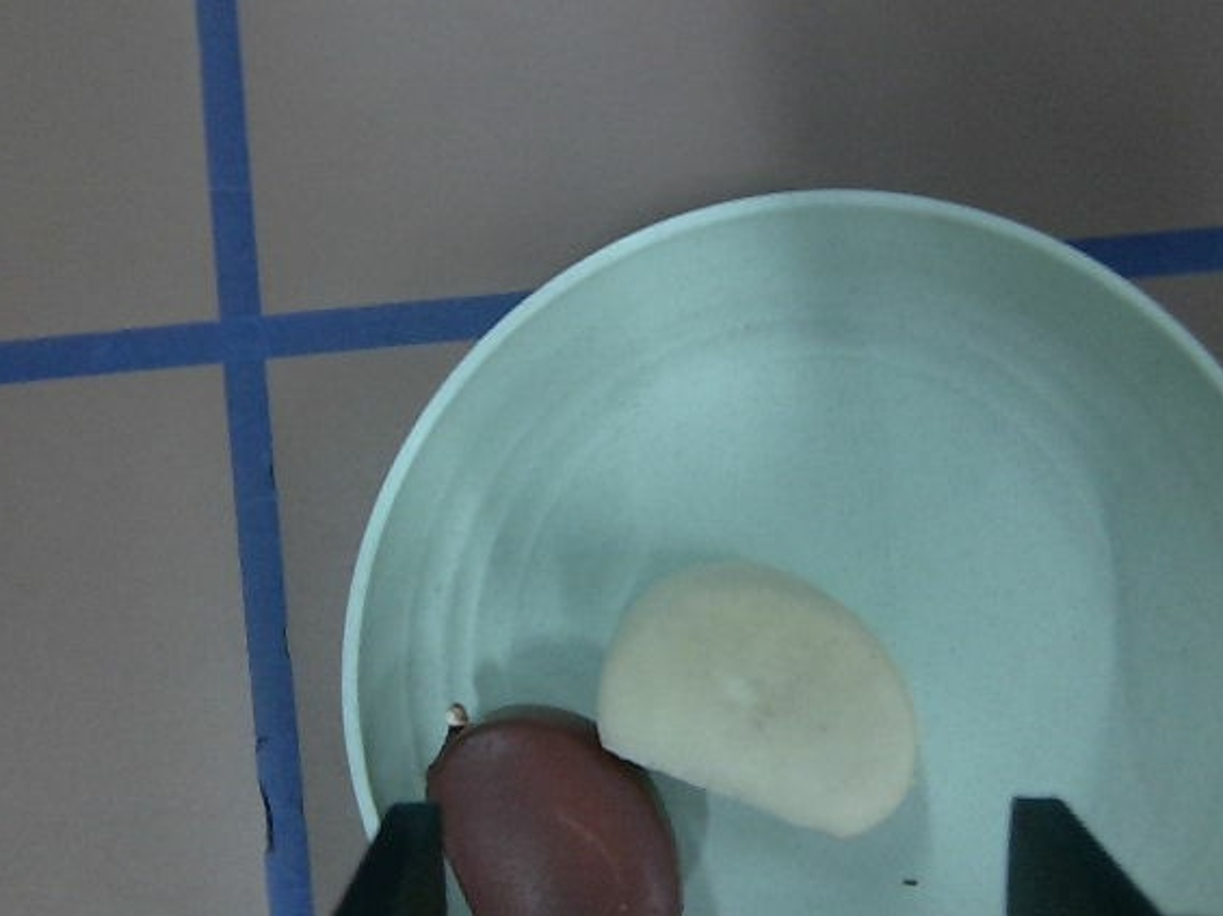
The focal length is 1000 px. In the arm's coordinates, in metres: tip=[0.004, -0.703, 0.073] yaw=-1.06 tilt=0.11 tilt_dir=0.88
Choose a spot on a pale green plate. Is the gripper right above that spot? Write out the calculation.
Pale green plate: pixel (892, 397)
Spot straight below the gripper: (714, 780)
Gap right in the image ≈ 0.042 m
Gap up in the image ≈ 0.074 m
Image right, in the arm's axes = (cos(yaw), sin(yaw)) = (cos(-1.06), sin(-1.06)) = (0.489, -0.872)
Image up, in the arm's axes = (-sin(yaw), cos(yaw)) = (0.872, 0.489)
Move = gap right × image right + gap up × image up = 0.042 × (0.489, -0.872) + 0.074 × (0.872, 0.489) = (0.085, 0.000) m
Target = tip + move = (0.004, -0.703) + (0.085, 0.000) = (0.089, -0.703) m
Length of the move = √(0.085² + 0.000²) = 0.085 m
Lined up (within 0.02 m)? 0.085 ≥ 0.02, so no
